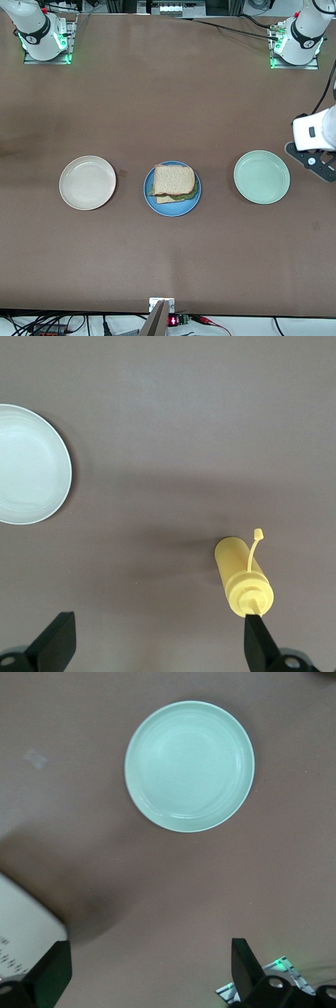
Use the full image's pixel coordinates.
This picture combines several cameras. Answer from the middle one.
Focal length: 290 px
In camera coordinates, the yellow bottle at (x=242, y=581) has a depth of 380 mm.
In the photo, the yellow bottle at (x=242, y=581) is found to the right of the gripper.
